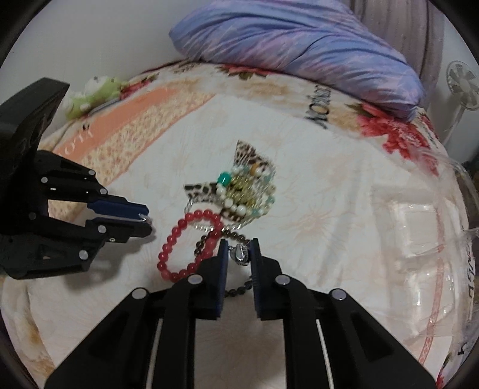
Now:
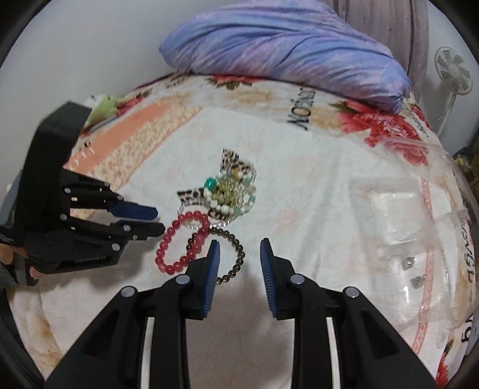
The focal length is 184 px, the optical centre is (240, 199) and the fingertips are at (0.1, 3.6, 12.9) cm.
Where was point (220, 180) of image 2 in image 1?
[235, 176]
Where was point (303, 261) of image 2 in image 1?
[325, 273]
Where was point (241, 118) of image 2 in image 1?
[257, 109]
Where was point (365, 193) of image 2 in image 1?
[385, 202]
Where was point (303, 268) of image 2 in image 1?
[325, 280]
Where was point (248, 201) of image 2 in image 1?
[267, 202]
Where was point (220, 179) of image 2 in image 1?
[236, 174]
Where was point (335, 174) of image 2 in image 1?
[358, 179]
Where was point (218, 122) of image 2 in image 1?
[231, 111]
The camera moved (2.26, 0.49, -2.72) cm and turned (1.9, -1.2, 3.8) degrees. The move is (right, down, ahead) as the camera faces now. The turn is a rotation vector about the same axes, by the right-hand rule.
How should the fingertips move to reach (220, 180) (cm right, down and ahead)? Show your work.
Same point in image 1: (235, 176)
Lens distortion: small
Without the rotation = (235, 176) rotated by (-1.9, 1.2, -3.8) degrees = (238, 182)
Parallax in x = 238 - 220 = 18 px
Pixels from centre = 238 - 240 = -2 px
Depth = (focal length * move right - pixels from centre * move ahead) / parallax = (184 * 2.26 - (-2) * (-2.72)) / 18 = (415.84 - 5.44) / 18 = 410.4 / 18 = 22.8 cm
Right of the camera = (x - centre x) * depth / focal length = (220 - 240) * 22.8 / 184 = -2.5 cm
Down from the camera = (y - centre y) * depth / focal length = (180 - 199) * 22.8 / 184 = -2.4 cm
Offset = (right, down, depth) - fingertips = (-2.5, -2.4, 22.8) - (0.1, 3.6, 12.9) = (-2.6, -6.0, 9.9) cm
If I closed now, would that point be between the fingertips? no
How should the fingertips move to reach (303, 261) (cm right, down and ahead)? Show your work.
Same point in image 1: (325, 273)
Lens distortion: too large to triangulate
Depth ≈ 16.6 cm
Right of the camera ≈ 6.3 cm
Down from the camera ≈ 6.1 cm
Offset = (right, down, depth) - fingertips = (6.3, 6.1, 16.6) - (0.1, 3.6, 12.9) = (6.2, 2.5, 3.7) cm
If I closed now, would that point be between the fingertips? no
